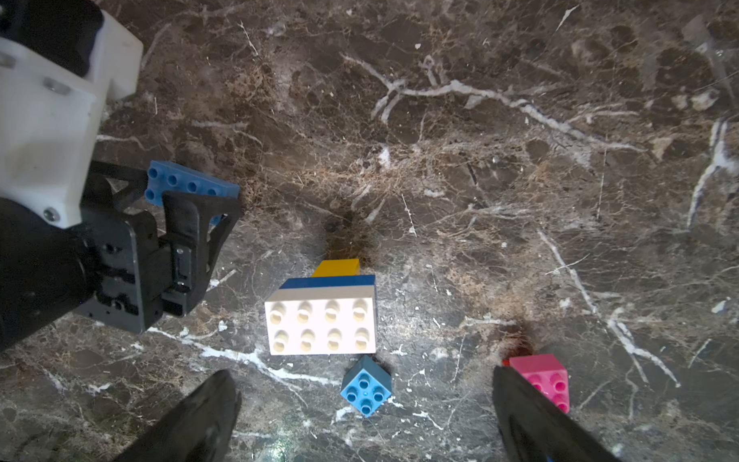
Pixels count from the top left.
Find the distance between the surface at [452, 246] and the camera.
Around 0.223 m
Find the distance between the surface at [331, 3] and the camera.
Around 0.196 m
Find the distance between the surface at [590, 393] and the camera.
Around 0.238 m
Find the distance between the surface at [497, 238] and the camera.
Around 0.219 m
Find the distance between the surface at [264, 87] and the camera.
Around 0.210 m
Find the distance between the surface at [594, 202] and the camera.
Around 0.210 m
